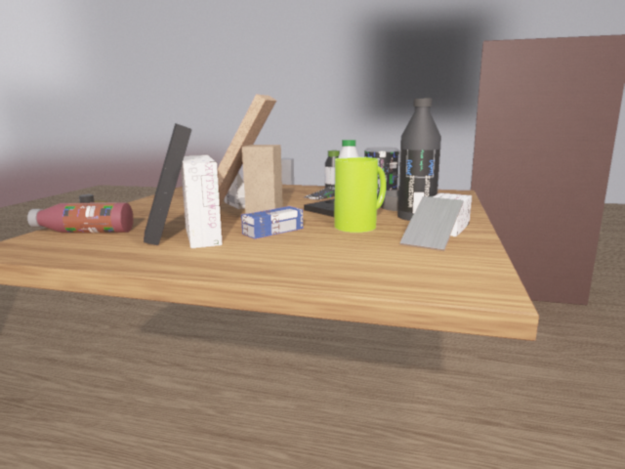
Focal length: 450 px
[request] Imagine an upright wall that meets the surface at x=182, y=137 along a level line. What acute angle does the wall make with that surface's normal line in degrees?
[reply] Around 90°
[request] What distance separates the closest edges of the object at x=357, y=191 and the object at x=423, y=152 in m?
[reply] Around 0.03 m
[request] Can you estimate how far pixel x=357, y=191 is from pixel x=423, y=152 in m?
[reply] Around 0.14 m
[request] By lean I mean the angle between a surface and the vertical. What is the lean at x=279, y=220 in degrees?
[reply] Around 0°
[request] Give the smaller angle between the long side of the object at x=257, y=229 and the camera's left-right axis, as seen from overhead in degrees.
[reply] Around 39°
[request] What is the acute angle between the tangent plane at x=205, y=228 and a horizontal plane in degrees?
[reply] Around 90°
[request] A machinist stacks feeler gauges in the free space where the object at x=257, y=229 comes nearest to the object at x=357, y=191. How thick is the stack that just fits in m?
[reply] Around 0.05 m
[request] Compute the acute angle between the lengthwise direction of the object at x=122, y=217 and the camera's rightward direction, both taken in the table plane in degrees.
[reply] Around 1°
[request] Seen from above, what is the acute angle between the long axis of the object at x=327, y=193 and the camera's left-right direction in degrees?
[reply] Around 45°
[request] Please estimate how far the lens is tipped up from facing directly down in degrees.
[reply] Around 74°
